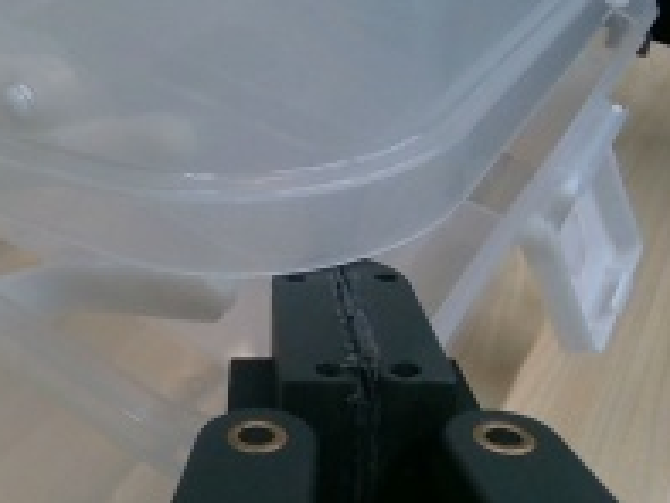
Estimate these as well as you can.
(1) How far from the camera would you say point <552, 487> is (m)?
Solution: Looks like 0.066 m.
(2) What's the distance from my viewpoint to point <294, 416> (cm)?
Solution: Somewhere near 7.5 cm.
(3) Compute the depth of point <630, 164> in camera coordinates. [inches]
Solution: Roughly 16.8 in.
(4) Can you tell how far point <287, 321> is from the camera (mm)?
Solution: Close to 93 mm.
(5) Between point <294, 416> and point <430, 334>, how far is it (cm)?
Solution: approx 2.3 cm
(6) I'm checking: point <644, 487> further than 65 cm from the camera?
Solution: No.
